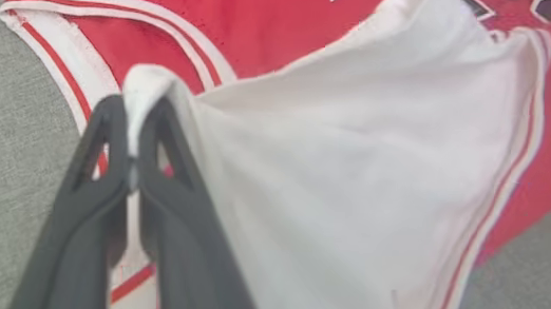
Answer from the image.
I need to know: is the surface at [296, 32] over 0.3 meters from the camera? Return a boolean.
False
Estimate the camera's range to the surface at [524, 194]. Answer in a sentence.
The surface at [524, 194] has a depth from the camera of 0.214 meters.
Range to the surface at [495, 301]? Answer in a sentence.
The surface at [495, 301] has a depth from the camera of 0.203 meters.
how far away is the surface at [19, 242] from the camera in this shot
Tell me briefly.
The surface at [19, 242] sits 0.183 meters from the camera.
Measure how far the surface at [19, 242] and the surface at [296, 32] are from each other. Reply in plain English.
Straight-line distance, the surface at [19, 242] to the surface at [296, 32]: 0.148 meters.
